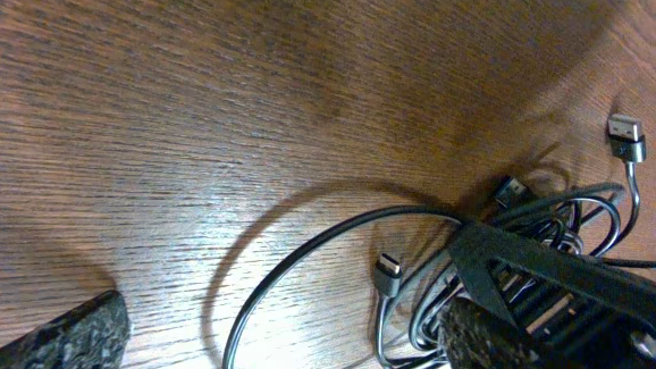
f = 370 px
Would the hand remain short of the plug at <627, 136> following a 9.6 inches forward move along its axis? True or false?
Answer:
False.
What's the horizontal offset of the plug at <627, 136> from the tool tip in this view in inches? Number only. Positive means right.
Answer:
7.2
